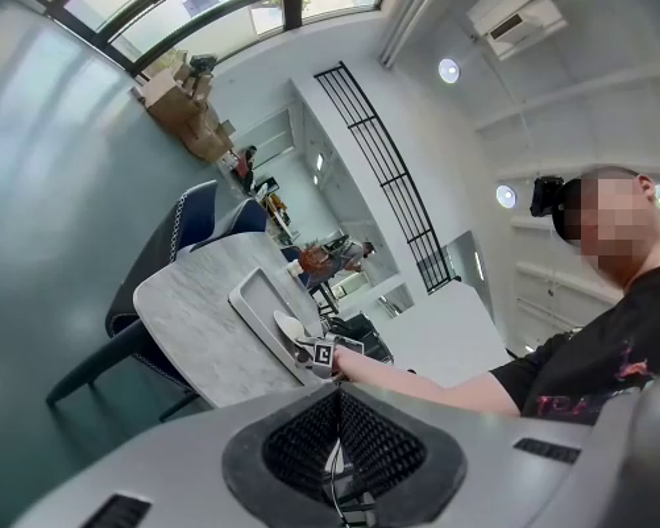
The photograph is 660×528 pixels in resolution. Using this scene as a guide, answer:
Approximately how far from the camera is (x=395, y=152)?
4270 millimetres

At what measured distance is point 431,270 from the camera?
4.819 metres

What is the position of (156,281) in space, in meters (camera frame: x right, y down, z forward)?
(-0.275, 0.021, 0.258)

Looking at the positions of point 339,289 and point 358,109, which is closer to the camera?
point 358,109

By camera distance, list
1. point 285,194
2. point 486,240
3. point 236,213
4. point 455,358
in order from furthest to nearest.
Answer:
point 285,194 > point 486,240 > point 455,358 > point 236,213

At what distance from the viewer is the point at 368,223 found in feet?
16.235

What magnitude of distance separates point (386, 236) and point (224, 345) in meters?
4.631

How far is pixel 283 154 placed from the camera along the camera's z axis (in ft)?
19.835

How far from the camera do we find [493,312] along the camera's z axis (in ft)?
16.663

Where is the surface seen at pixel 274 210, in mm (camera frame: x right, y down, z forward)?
(-1790, -1773, 6325)

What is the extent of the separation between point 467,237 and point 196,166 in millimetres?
6406

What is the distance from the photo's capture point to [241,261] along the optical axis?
62.9 centimetres

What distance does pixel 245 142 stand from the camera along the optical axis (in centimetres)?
499.5

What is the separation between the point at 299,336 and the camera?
561 mm

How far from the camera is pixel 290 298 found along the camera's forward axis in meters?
0.909

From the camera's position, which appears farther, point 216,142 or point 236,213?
point 216,142

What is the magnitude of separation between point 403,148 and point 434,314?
385.4cm

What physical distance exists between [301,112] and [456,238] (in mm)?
5407

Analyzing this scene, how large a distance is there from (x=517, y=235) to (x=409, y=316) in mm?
4328

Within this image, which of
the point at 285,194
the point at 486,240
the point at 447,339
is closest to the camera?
the point at 447,339

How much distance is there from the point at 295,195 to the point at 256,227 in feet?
18.994

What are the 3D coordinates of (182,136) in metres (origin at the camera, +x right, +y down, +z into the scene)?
(-2.267, -2.033, 2.452)

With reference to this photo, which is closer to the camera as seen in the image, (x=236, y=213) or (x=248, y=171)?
(x=236, y=213)
